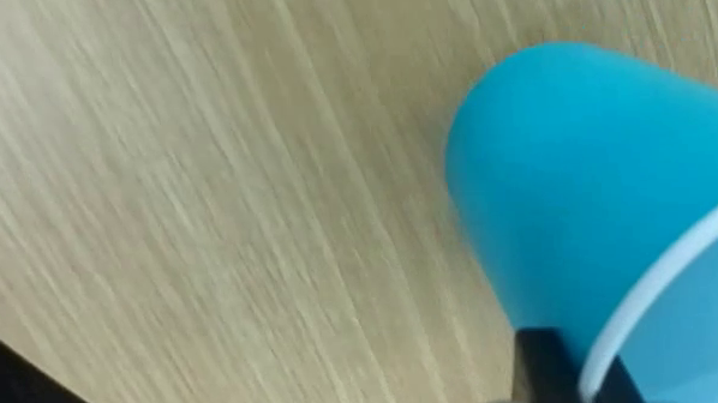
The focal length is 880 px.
Please give distance of the spot at 491,100 from the spot at 196,101. Use cm. Number only.
8.7
Please compare the spot at 491,100 and the spot at 545,296 and say which is nearer to the camera.
spot at 545,296
From where this photo was taken, how far away is the spot at 710,134 in cm? Number only.
15.7
How far back from the lens is the spot at 279,292 in cm? Number only.
28.9
How far back from the lens is the spot at 473,400 in cm? Number only.
30.9
